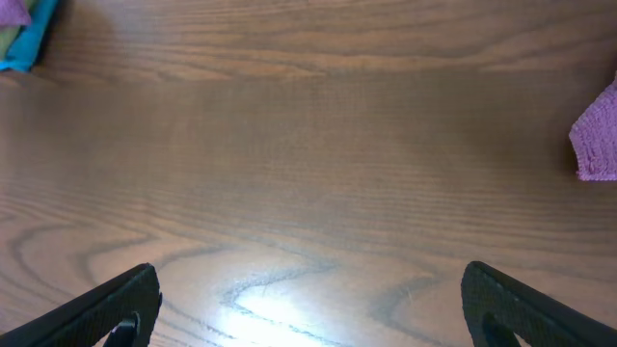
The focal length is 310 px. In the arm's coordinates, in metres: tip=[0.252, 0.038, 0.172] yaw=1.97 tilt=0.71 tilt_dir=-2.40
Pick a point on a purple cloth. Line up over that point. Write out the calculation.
Purple cloth: at (594, 128)
Where the gripper would land: (365, 260)
Offset right in the picture ≈ 0.173 m
Offset up in the picture ≈ 0.099 m
Picture right, in the arm's axes = (cos(yaw), sin(yaw)) = (cos(1.97), sin(1.97)) = (-0.389, 0.921)
Picture up, in the arm's axes = (-sin(yaw), cos(yaw)) = (-0.921, -0.389)
Move = offset right * picture right + offset up * picture up = 0.173 * (-0.389, 0.921) + 0.099 * (-0.921, -0.389) = (-0.158, 0.121) m
New position = tip + move = (0.252, 0.038) + (-0.158, 0.121) = (0.094, 0.159) m
Distance to move = sqrt((-0.158)^2 + 0.121^2) = 0.199 m
Lined up before the move (within 0.02 m)? 0.199 >= 0.02, so no
